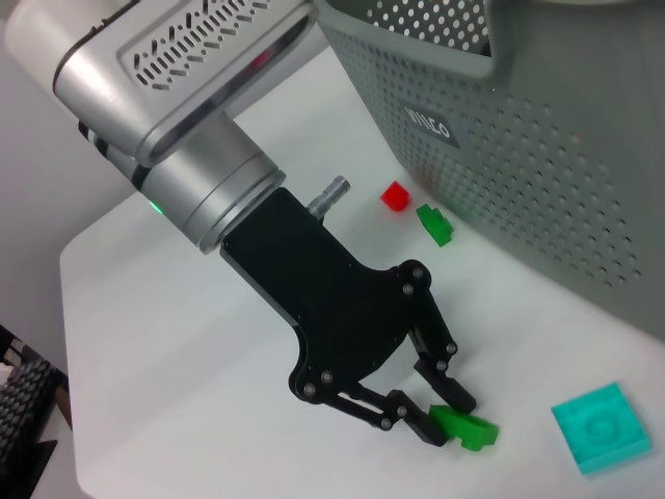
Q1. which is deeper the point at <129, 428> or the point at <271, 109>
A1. point at <271, 109>

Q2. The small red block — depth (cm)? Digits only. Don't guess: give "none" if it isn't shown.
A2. 47.3

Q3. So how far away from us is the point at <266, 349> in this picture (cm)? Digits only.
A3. 44.4

